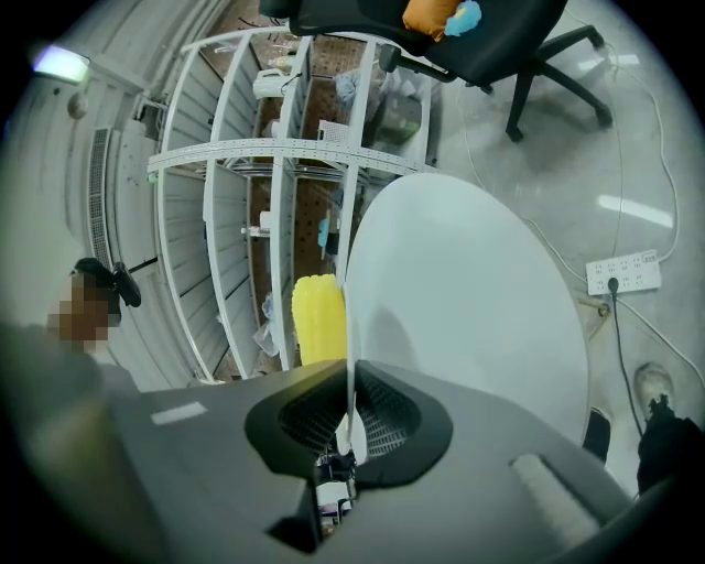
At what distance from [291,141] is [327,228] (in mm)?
597

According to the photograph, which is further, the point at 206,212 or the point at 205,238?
the point at 205,238

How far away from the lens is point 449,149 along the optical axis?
0.880m

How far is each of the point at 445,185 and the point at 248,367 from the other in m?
2.091

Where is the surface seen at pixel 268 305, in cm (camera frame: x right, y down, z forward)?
(-67.0, 18.8, 121.7)

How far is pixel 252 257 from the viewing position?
5.478 ft

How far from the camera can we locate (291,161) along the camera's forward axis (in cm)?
108.6

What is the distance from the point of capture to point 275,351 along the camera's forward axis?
139.2 centimetres

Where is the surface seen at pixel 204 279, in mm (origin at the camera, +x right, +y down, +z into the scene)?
(-1576, -26, 1416)

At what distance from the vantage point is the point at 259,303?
187.7 centimetres

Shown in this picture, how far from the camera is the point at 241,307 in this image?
4.843 ft

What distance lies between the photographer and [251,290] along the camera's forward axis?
1722 mm

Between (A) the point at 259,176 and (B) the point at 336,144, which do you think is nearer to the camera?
(B) the point at 336,144

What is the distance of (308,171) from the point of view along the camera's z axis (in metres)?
1.373

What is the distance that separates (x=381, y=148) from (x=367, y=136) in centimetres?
21.9

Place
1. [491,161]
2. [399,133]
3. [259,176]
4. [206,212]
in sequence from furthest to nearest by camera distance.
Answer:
[259,176], [399,133], [206,212], [491,161]

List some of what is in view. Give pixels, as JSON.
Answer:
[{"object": "corn", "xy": [317, 321]}, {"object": "power strip", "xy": [621, 269]}, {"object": "plate", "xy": [350, 332]}, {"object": "table", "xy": [462, 297]}]

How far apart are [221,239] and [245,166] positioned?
79.9cm
